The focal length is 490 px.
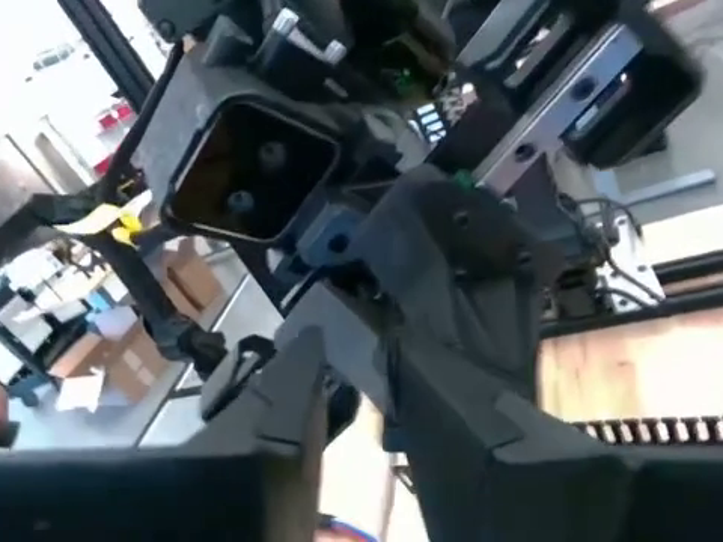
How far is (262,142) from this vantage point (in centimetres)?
13.0

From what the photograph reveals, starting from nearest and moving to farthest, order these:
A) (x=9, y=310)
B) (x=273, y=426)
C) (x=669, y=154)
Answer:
(x=273, y=426)
(x=669, y=154)
(x=9, y=310)

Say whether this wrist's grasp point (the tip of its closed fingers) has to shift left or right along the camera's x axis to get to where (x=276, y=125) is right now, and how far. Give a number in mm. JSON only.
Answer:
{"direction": "left", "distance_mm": 24}

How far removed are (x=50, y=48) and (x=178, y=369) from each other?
2.62 metres

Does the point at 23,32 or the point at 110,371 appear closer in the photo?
the point at 110,371

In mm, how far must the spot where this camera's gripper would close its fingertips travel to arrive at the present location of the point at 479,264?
43

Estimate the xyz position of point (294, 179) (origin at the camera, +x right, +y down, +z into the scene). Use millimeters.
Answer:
(-19, -26, 139)

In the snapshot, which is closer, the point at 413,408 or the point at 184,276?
the point at 413,408

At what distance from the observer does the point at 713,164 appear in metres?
2.21

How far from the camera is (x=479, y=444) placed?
0.06 meters

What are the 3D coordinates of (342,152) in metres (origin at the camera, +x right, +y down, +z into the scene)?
(-0.006, -0.034, 0.140)

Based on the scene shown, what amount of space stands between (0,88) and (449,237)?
4.34 metres

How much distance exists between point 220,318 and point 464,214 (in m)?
3.40

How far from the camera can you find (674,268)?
60.5cm

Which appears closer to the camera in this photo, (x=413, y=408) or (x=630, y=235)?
(x=413, y=408)

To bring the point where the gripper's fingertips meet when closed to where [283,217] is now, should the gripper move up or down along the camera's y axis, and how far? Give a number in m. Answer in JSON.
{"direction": "up", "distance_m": 0.034}

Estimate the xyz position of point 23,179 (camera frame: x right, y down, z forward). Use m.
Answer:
(-2.596, -0.701, 3.504)

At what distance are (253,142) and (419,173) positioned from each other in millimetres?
45

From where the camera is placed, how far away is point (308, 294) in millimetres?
136

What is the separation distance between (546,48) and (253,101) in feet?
0.25

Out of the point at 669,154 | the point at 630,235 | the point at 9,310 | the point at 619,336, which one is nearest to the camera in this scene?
the point at 619,336

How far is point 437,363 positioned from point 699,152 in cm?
274.7

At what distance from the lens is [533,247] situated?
13.8 centimetres

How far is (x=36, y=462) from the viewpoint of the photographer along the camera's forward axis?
3.3 centimetres

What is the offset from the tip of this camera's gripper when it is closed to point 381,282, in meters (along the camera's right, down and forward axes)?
(0.004, -0.015, 0.025)

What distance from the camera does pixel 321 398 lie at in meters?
0.08

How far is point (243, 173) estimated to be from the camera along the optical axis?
0.13m
